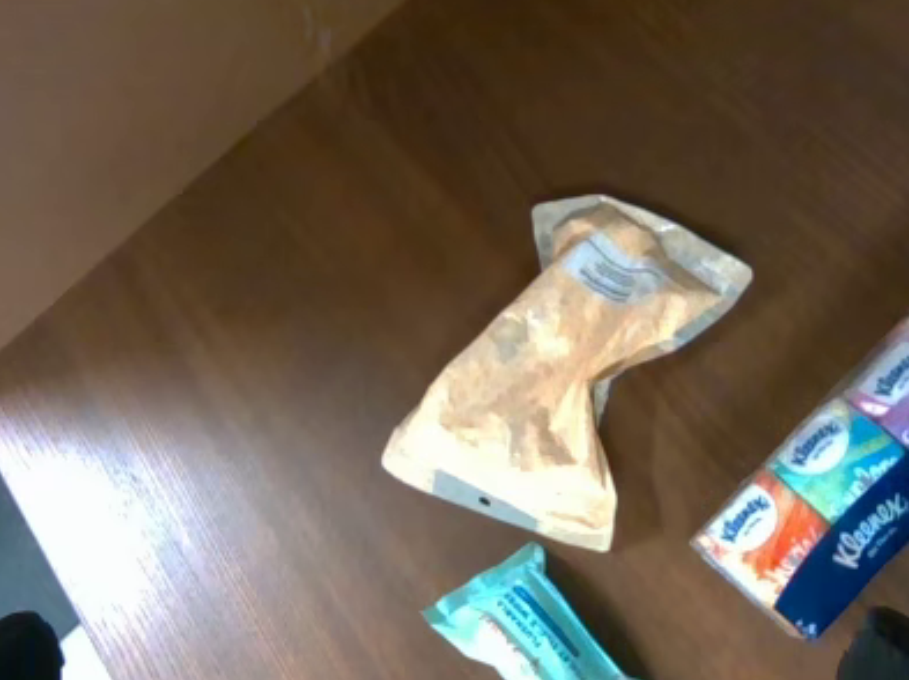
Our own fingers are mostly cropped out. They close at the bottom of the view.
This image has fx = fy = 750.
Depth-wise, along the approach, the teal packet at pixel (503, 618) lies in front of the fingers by 24.1 centimeters.
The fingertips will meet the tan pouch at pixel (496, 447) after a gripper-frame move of 0.9 centimeters to the right, 15.5 centimeters down and 31.6 centimeters forward.
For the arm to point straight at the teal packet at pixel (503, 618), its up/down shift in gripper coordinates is 21.9 centimeters down.
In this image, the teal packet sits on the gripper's right.
